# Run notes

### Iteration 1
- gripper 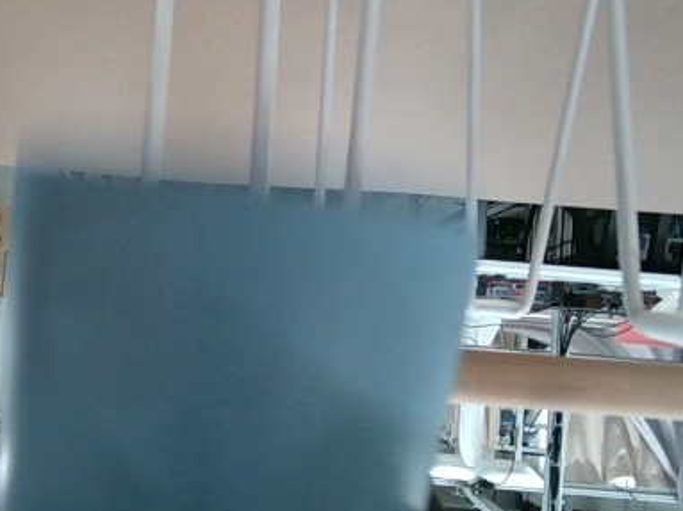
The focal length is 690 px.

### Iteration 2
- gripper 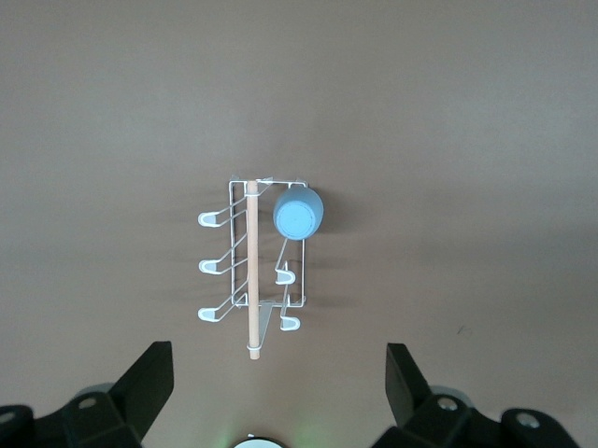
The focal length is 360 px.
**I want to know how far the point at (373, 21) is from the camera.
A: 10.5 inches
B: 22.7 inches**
B: 22.7 inches

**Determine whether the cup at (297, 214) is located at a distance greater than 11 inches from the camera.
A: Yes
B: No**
A: Yes

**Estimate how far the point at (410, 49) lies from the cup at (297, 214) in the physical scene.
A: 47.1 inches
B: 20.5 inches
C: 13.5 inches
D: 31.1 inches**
C: 13.5 inches

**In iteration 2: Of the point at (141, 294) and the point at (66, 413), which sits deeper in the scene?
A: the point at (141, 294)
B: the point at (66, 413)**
A: the point at (141, 294)

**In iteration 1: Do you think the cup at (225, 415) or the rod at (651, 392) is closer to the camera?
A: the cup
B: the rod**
A: the cup

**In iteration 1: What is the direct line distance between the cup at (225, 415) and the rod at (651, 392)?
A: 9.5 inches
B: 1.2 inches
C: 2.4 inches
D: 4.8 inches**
D: 4.8 inches

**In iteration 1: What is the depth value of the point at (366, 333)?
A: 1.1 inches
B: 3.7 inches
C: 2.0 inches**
B: 3.7 inches

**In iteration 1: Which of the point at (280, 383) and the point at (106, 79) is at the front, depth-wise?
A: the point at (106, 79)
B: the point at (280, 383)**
B: the point at (280, 383)

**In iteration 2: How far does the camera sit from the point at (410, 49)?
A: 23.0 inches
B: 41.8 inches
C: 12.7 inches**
A: 23.0 inches

